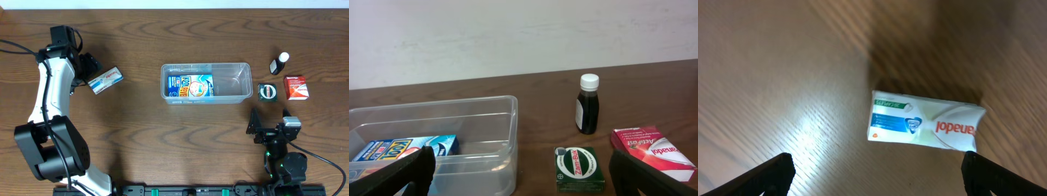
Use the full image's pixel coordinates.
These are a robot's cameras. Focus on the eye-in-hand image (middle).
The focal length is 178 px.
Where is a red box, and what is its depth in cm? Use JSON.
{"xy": [652, 150], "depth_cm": 25.2}
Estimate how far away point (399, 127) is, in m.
0.326
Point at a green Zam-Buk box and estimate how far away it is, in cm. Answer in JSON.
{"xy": [579, 168], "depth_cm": 25.0}
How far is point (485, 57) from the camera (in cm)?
57.8
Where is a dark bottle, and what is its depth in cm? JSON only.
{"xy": [588, 106], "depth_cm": 30.8}
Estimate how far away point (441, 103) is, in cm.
30.6
